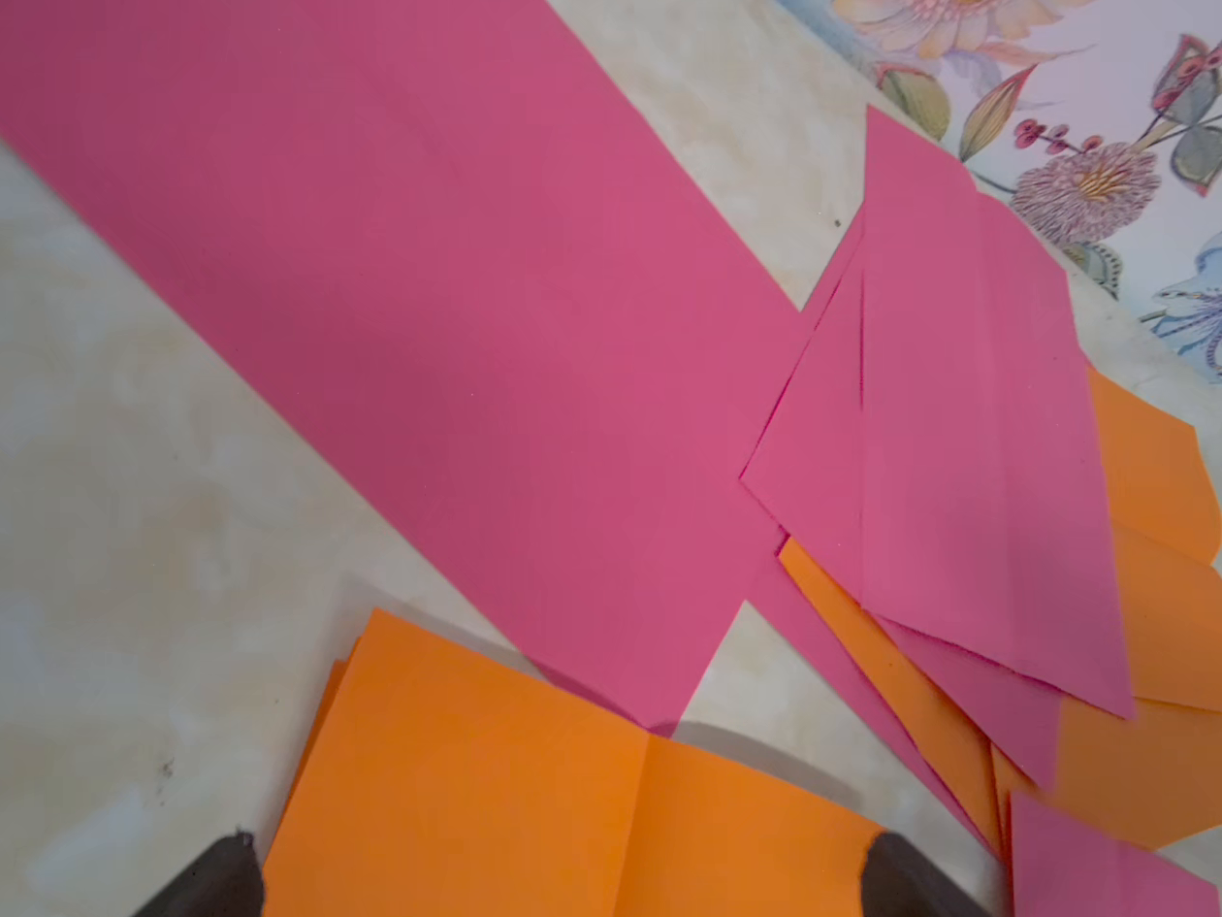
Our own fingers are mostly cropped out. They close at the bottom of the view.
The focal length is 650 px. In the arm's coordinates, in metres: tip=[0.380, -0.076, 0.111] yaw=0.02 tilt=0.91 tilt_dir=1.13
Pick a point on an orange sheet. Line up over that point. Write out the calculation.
Orange sheet: pixel (562, 914)
Spot straight below the gripper: (396, 816)
Gap right in the picture ≈ 0.049 m
Gap up in the picture ≈ -0.026 m
Picture right, in the arm's axes = (cos(yaw), sin(yaw)) = (cos(0.02), sin(0.02)) = (1.000, 0.020)
Picture up, in the arm's axes = (-sin(yaw), cos(yaw)) = (-0.020, 1.000)
Move = gap right × picture right + gap up × picture up = 0.049 × (1.000, 0.020) + (-0.026) × (-0.020, 1.000) = (0.050, -0.025) m
Goal = tip + move = (0.380, -0.076) + (0.050, -0.025) = (0.430, -0.101) m
Length of the move = √(0.050² + (-0.025)²) = 0.056 m
Lined up already (within 0.02 m)? 0.056 ≥ 0.02, so no
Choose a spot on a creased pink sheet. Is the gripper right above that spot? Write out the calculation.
Creased pink sheet: pixel (330, 125)
Spot straight below the gripper: (396, 816)
Gap right in the picture ≈ -0.036 m
Gap up in the picture ≈ 0.197 m
Picture right, in the arm's axes = (cos(yaw), sin(yaw)) = (cos(0.02), sin(0.02)) = (1.000, 0.020)
Picture up, in the arm's axes = (-sin(yaw), cos(yaw)) = (-0.020, 1.000)
Move = gap right × picture right + gap up × picture up = -0.036 × (1.000, 0.020) + 0.197 × (-0.020, 1.000) = (-0.040, 0.196) m
Goal = tip + move = (0.380, -0.076) + (-0.040, 0.196) = (0.340, 0.120) m
Length of the move = √((-0.040)² + 0.196²) = 0.200 m
Lined up (within 0.02 m)? 0.200 ≥ 0.02, so no
